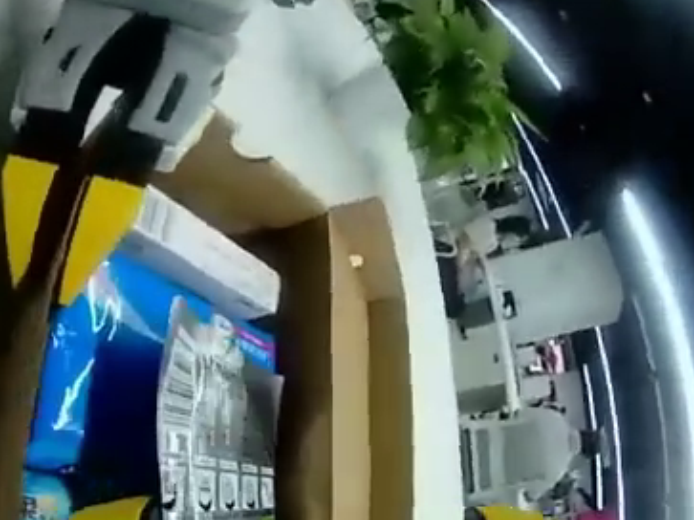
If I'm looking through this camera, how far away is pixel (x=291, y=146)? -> 477 mm.
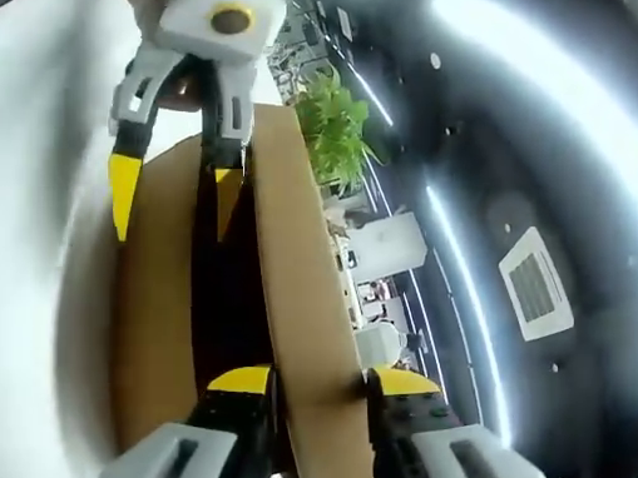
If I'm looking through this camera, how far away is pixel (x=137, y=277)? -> 145 mm.
